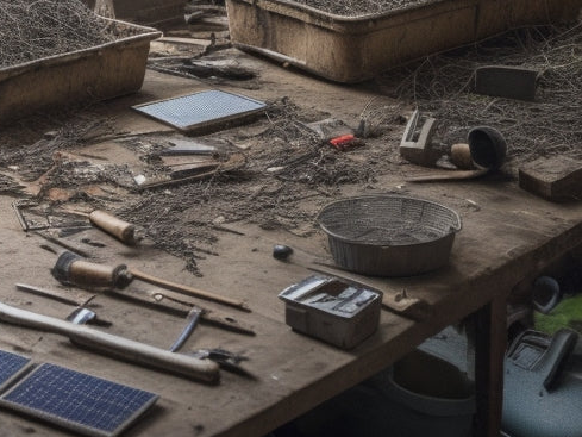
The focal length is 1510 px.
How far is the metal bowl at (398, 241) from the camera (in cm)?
339.3
